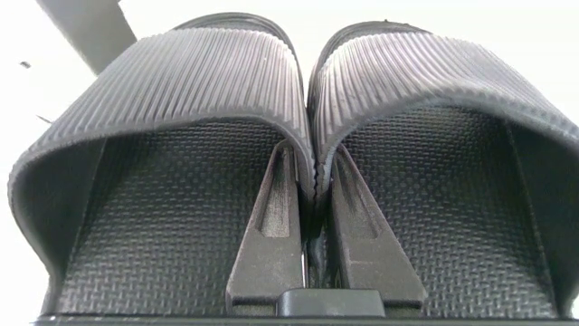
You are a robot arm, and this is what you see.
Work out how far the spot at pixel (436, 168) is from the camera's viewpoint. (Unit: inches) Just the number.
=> 4.6
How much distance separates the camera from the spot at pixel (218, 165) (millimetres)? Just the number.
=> 117
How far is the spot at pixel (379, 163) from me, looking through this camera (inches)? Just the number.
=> 4.6
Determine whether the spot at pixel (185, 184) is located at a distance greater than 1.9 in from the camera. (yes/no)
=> Yes.
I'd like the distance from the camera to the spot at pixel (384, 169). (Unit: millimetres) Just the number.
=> 116
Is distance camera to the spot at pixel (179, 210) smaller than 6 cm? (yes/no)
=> No.
